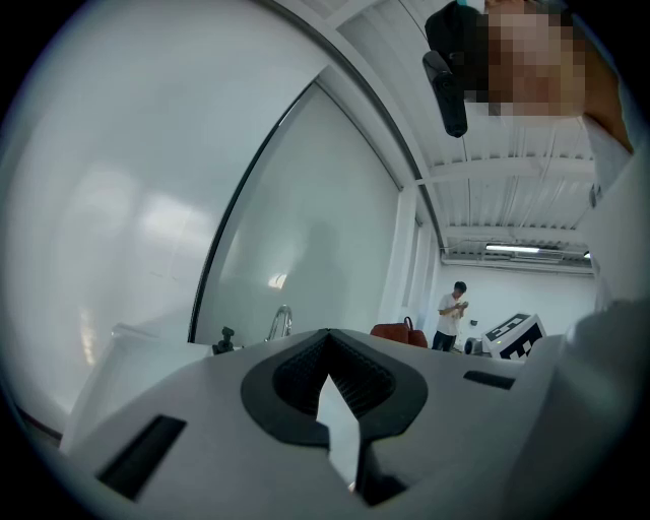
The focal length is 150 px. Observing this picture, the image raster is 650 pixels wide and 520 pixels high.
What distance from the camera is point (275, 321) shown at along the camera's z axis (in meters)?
0.494

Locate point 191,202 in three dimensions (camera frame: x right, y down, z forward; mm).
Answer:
(-403, -167, 363)

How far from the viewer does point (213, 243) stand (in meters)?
0.536

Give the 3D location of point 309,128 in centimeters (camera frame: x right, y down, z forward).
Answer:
(-9.9, -83.3, 81.1)

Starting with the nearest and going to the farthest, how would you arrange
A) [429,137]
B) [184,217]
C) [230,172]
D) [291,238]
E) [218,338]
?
[184,217] → [230,172] → [218,338] → [291,238] → [429,137]

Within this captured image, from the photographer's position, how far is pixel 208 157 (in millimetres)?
376

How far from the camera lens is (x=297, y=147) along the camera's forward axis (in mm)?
767

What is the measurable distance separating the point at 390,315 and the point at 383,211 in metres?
1.073

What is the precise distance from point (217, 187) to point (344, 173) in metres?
0.901

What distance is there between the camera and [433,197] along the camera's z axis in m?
1.877

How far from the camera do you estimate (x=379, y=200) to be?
1.409 metres

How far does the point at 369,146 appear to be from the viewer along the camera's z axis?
1292 millimetres

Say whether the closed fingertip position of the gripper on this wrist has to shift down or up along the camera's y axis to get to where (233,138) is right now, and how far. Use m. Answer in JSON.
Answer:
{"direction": "up", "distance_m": 0.480}

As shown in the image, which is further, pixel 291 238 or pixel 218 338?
pixel 291 238

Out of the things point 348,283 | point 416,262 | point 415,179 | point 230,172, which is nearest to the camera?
point 230,172

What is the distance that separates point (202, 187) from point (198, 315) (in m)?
0.485

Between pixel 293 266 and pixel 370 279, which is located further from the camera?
pixel 370 279

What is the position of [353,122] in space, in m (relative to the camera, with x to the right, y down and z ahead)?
(0.263, -1.219, 1.100)

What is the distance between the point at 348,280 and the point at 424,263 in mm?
1828

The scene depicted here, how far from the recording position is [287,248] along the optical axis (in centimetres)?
76.9

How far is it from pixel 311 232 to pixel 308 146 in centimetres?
53.8

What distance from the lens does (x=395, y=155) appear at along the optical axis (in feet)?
4.585

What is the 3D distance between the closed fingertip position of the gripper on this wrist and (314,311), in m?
0.843

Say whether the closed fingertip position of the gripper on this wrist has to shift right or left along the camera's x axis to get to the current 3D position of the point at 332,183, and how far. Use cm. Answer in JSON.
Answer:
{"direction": "right", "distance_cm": 4.5}

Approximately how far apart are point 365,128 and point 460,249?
408.1 centimetres

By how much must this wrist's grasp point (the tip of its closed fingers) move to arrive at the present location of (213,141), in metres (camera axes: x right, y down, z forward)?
(-0.383, -0.447, 0.266)

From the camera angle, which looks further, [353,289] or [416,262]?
[416,262]
